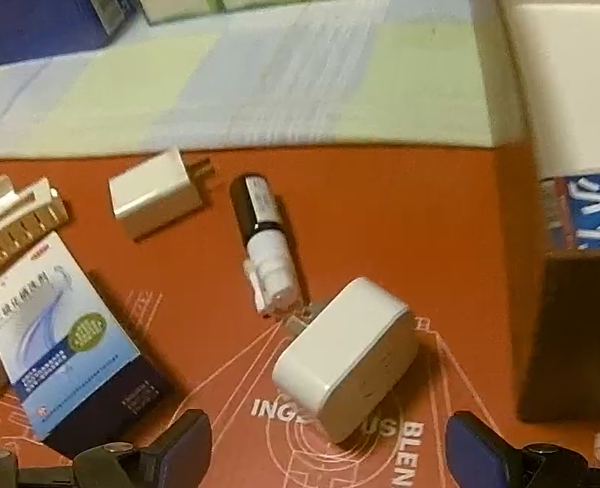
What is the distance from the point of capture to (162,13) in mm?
517

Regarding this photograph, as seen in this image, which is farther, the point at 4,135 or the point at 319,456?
the point at 4,135

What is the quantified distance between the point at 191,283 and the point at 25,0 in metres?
0.401

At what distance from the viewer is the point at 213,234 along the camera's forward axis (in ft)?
1.082

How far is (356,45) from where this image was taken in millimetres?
413

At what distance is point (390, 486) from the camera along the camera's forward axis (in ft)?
0.700

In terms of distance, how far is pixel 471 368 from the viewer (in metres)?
0.237

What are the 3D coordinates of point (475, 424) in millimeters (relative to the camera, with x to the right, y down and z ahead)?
(39, 39, 115)

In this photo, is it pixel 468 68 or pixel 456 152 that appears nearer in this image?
pixel 456 152

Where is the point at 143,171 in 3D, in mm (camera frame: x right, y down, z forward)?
(-99, -47, 346)

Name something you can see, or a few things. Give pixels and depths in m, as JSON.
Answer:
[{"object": "white plug adapter", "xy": [345, 369], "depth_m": 0.201}]

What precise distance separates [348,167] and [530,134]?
187 millimetres

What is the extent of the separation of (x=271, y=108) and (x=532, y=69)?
0.181 meters

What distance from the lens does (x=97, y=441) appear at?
0.245 m

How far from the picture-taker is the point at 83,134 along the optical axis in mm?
437

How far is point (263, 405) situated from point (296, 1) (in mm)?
375

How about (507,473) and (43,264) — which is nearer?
(507,473)

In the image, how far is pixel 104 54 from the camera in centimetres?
52.2
